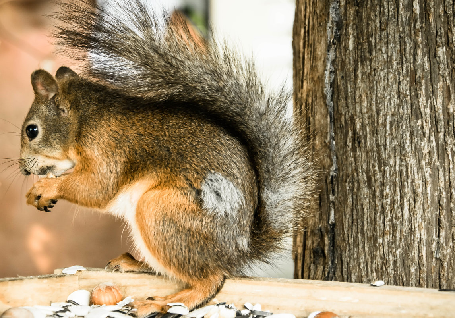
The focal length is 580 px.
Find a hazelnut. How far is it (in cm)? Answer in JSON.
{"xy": [106, 294], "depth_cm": 34.6}
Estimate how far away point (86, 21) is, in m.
0.359
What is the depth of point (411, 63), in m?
0.359
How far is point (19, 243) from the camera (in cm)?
51.6
